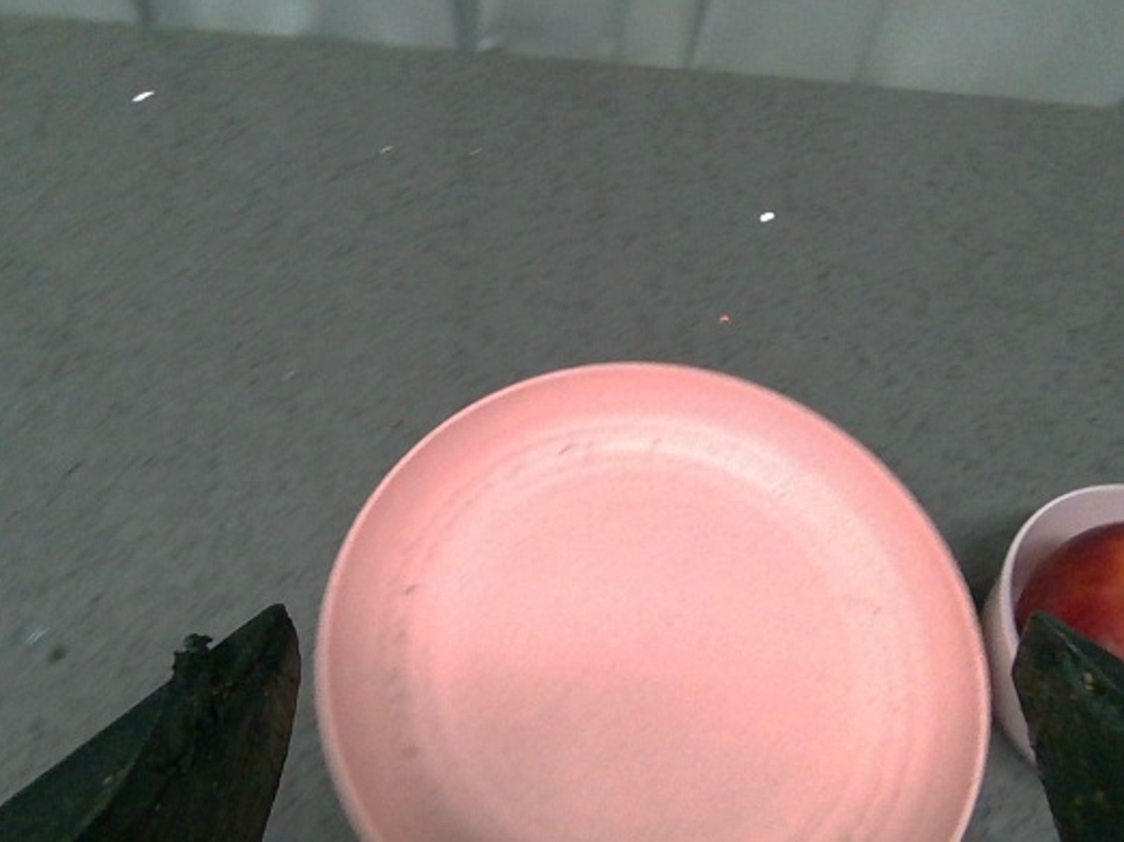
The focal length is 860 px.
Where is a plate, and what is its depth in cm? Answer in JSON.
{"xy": [654, 709], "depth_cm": 29.9}
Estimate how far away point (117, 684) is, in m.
0.297
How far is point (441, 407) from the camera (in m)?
0.369
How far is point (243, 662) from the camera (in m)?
0.087
